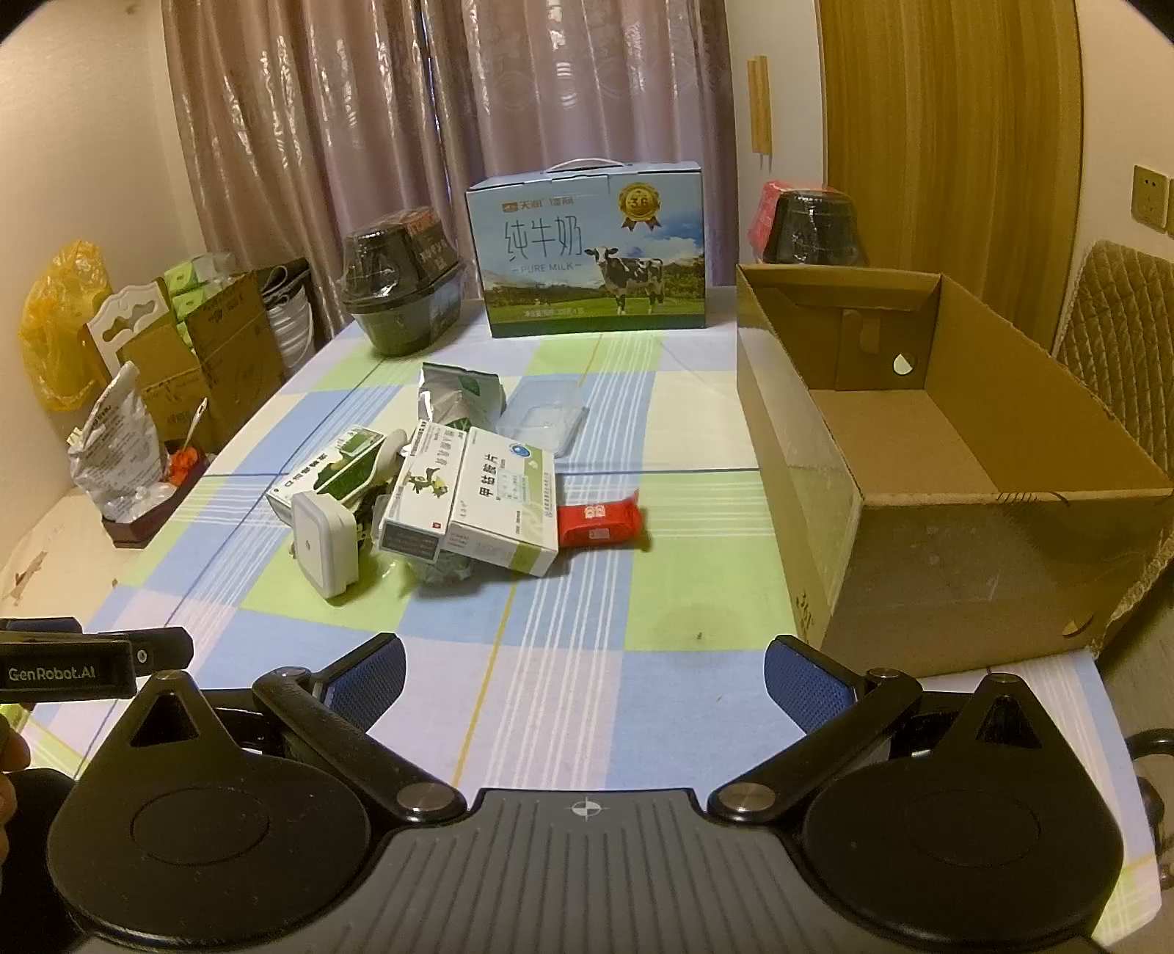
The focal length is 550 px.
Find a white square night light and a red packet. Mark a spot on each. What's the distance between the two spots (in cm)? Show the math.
White square night light: at (323, 544), depth ≈ 33.3 cm
Red packet: at (599, 523), depth ≈ 36.3 cm
Difference in the image plane ≈ 18.2 cm
Depth difference = 36.3 - 33.3 = 3.0 cm
Total distance = √(difference in the image plane² + depth difference²) = √(18.2² + 3.0²) = 18.4 cm
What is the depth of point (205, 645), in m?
0.33
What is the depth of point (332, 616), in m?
0.35
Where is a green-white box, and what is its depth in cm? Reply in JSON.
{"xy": [331, 478], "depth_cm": 42.9}
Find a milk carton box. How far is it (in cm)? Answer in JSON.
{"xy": [591, 250], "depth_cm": 59.0}
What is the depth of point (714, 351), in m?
0.59
